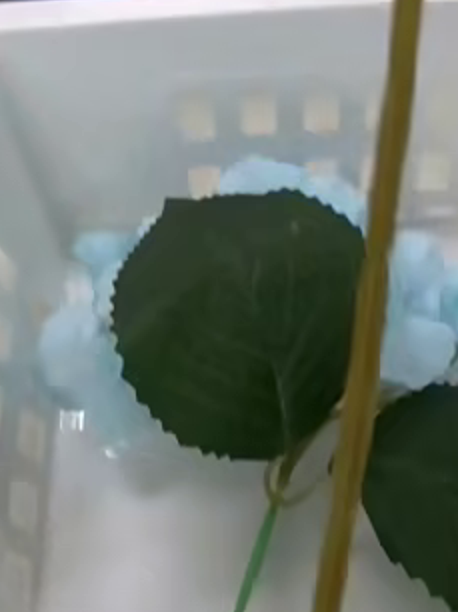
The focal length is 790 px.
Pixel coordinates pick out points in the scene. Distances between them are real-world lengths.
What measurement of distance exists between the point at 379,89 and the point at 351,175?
1.83 inches

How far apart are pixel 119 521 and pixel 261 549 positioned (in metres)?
0.056

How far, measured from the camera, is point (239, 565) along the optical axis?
30.0 cm

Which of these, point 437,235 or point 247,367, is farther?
point 437,235

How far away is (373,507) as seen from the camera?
0.815 feet

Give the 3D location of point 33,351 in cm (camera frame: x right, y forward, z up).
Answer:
(-7.6, 31.4, -1.7)

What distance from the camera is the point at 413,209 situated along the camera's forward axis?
0.350 m

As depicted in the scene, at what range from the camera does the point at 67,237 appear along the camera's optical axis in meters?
0.354

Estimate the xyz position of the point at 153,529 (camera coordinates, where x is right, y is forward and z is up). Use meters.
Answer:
(-0.029, 0.309, -0.085)

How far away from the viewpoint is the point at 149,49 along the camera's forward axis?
0.283 metres

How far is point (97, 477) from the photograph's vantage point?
12.59 inches

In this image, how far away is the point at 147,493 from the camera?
315 millimetres

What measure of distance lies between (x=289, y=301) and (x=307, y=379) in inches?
1.03

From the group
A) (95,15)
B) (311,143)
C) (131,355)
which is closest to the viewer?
(131,355)

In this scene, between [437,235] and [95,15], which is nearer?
[95,15]

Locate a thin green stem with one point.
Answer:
(375, 281)

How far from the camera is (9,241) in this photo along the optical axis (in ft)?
0.996

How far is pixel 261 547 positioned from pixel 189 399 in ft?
0.308
